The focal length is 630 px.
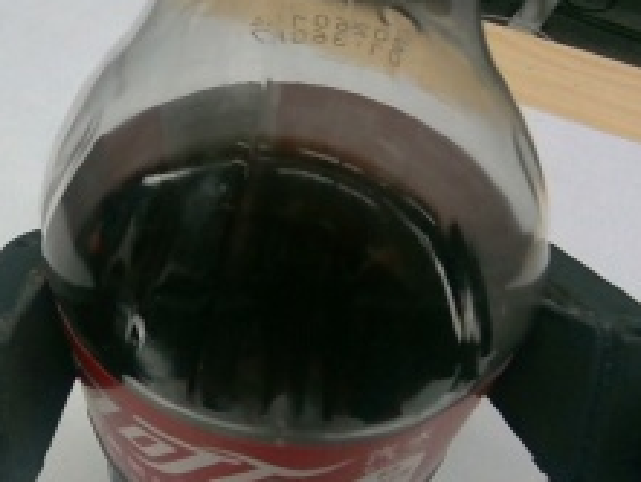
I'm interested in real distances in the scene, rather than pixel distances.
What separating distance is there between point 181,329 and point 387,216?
0.081ft

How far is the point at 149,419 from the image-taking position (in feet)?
0.235

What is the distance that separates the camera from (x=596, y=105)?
0.318 metres

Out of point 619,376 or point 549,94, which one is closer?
point 619,376

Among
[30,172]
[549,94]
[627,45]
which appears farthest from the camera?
[627,45]

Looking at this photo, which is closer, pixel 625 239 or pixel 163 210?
pixel 163 210

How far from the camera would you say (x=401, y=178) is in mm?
67

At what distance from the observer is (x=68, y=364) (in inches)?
3.46

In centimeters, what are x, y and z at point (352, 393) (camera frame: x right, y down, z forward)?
(0.3, 1.6, 6.9)

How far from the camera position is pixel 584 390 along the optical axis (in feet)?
0.270

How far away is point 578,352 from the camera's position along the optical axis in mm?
83

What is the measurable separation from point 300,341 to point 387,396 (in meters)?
0.012

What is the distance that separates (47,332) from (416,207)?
50mm

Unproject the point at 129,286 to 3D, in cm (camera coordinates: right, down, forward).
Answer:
(-2.1, 0.5, 6.7)

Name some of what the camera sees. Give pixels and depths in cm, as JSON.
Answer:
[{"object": "small cola bottle", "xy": [297, 242], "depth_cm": 6.5}]

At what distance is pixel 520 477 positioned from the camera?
0.176 meters

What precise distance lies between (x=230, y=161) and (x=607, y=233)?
20.6 centimetres

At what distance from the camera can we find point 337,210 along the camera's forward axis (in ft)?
0.215
